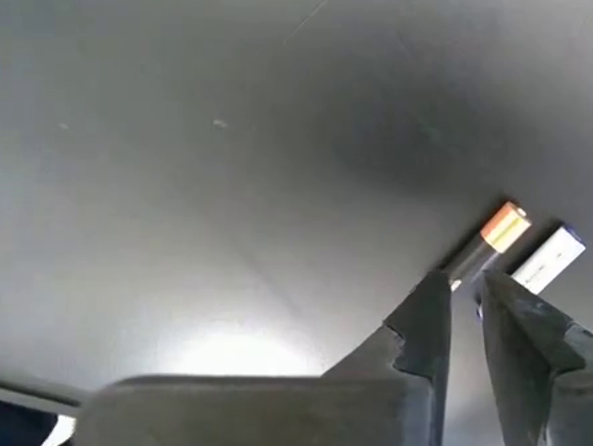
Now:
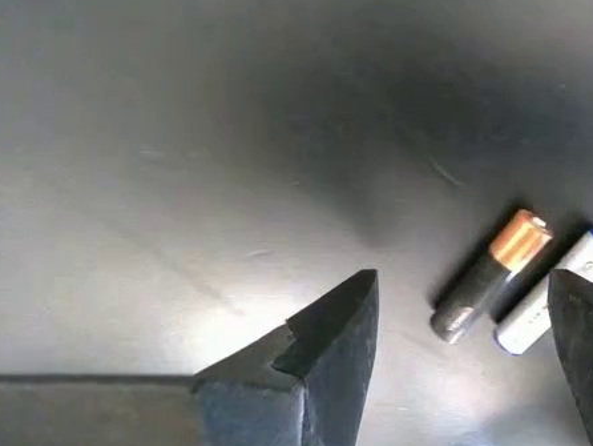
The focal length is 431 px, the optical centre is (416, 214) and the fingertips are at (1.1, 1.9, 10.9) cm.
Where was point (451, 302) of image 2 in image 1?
[445, 275]
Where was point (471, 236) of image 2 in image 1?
[468, 220]
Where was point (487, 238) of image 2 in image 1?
[480, 223]
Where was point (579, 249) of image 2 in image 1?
[552, 240]
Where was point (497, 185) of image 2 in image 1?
[492, 181]
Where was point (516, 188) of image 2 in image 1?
[506, 185]
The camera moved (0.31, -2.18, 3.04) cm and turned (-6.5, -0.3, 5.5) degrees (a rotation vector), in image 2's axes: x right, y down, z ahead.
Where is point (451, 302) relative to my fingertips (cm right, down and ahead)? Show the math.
In image 1: (445, 275)
Lens distortion: small
Without the rotation = (445, 275) rotated by (6.5, 0.3, -5.5) degrees = (450, 223)
Shift in y = 223 − 302 = -79 px
Pixels from centre = 223 − 214 = 9 px
Depth = (focal length × move down − pixels from centre × move ahead) ÷ shift = (431 × (-2.18) − 9 × 3.04) ÷ (-79) = (-939.58 − 27.36) ÷ (-79) = -966.94 ÷ (-79) = 12.2 cm
Right of the camera = (x − centre x) × depth ÷ focal length = (451 − 416) × 12.2 ÷ 431 = 1.0 cm
Down from the camera = (y − centre y) × depth ÷ focal length = (302 − 214) × 12.2 ÷ 431 = 2.5 cm
Offset = (right, down, depth) − fingertips = (1.0, 2.5, 12.2) − (1.1, 1.9, 10.9) = (-0.1, 0.6, 1.3) cm
Would the fingertips close on that exact spot? maybe
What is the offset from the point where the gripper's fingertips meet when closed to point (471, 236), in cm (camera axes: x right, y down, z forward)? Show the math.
In image 1: (468, 220)
Lens distortion: small
Without the rotation = (468, 220) rotated by (6.5, 0.3, -5.5) degrees = (469, 166)
Shift in y = 166 − 236 = -70 px
Pixels from centre = 166 − 214 = -48 px
Depth = (focal length × move down − pixels from centre × move ahead) ÷ shift = (431 × (-2.18) − (-48) × 3.04) ÷ (-70) = (-939.58 − (-145.92)) ÷ (-70) = -793.66 ÷ (-70) = 11.3 cm
Right of the camera = (x − centre x) × depth ÷ focal length = (471 − 416) × 11.3 ÷ 431 = 1.4 cm
Down from the camera = (y − centre y) × depth ÷ focal length = (236 − 214) × 11.3 ÷ 431 = 0.6 cm
Offset = (right, down, depth) − fingertips = (1.4, 0.6, 11.3) − (1.1, 1.9, 10.9) = (0.3, -1.3, 0.4) cm
Would the fingertips close on that exact spot? maybe
